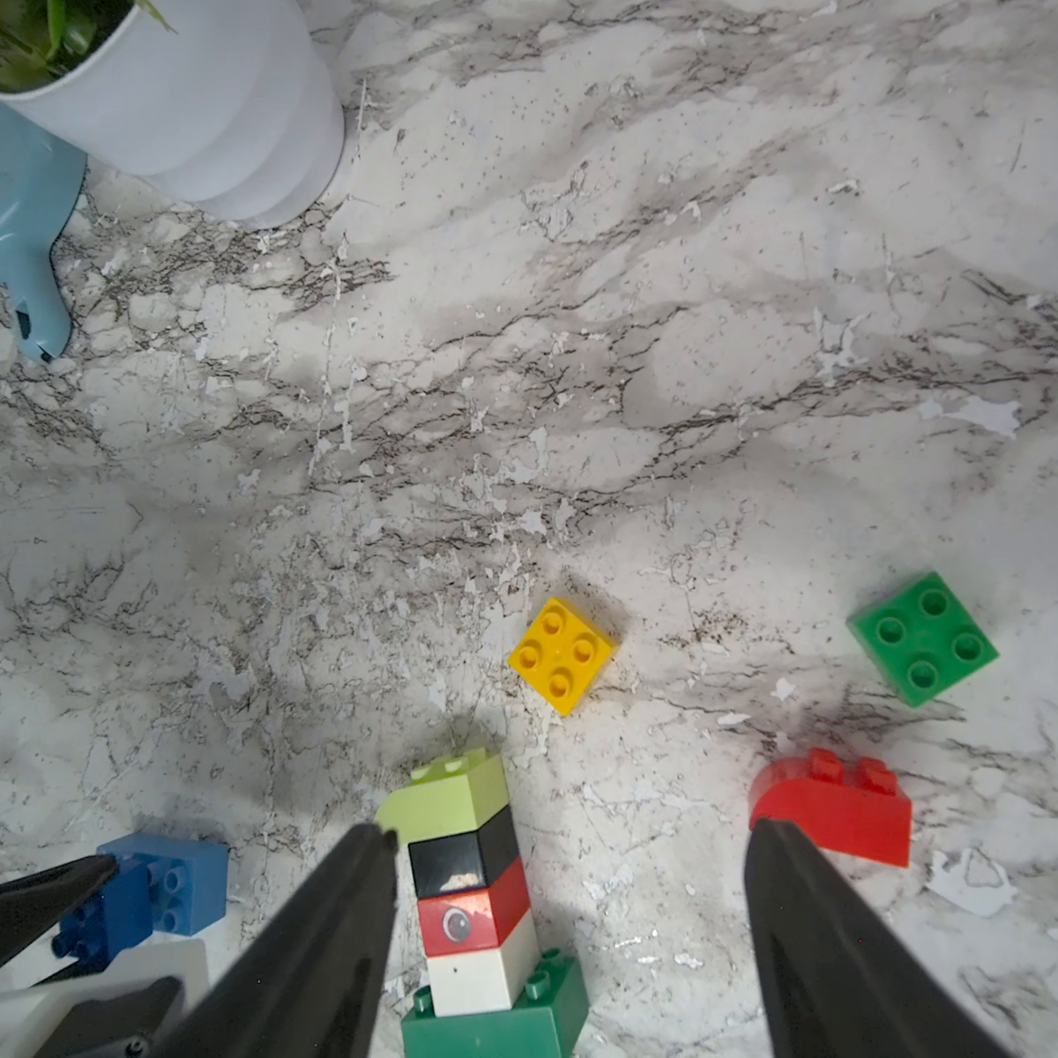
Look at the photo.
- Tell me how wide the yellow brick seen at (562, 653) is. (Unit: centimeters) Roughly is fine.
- roughly 3 centimeters
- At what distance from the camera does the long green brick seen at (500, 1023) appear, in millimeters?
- roughly 212 millimeters
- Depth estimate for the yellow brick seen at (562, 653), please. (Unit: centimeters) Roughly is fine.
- roughly 24 centimeters
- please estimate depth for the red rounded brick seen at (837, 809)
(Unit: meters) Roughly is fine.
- roughly 0.19 meters
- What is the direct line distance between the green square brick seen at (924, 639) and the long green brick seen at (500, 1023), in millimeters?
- roughly 194 millimeters
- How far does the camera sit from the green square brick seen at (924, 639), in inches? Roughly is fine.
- roughly 8 inches
